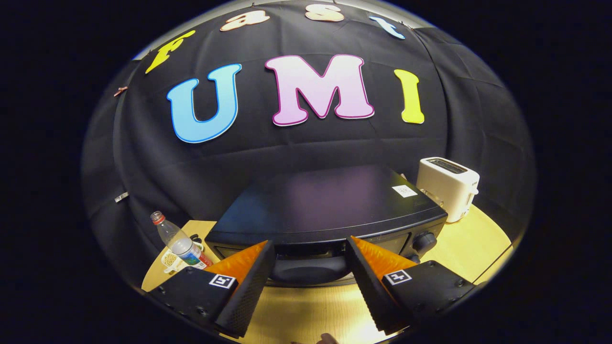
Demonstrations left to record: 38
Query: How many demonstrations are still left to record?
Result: 38 demonstrations
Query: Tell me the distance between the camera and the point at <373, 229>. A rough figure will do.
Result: The distance between the camera and the point at <373, 229> comes out to 15 centimetres.
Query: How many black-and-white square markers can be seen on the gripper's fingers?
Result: Two
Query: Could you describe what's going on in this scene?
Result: A two-fingered gripper with orange and black jaws points at a black oven-like appliance on a wooden table. A plastic bottle and a white toaster sit on either side of it. Behind them hangs a dark cloth with colourful letters on it.
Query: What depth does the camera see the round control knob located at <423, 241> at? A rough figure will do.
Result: From where the picture was taken, the round control knob located at <423, 241> is about 14 centimetres away.
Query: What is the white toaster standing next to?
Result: A black oven-like appliance
